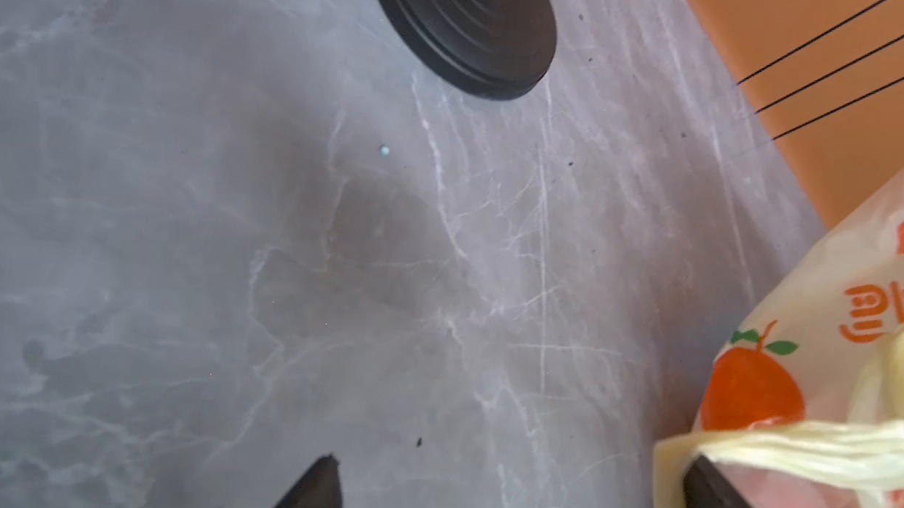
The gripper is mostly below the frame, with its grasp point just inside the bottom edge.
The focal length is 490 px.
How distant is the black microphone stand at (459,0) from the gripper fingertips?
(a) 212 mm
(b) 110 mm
(a) 212 mm
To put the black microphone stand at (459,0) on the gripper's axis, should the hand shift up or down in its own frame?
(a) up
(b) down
(a) up
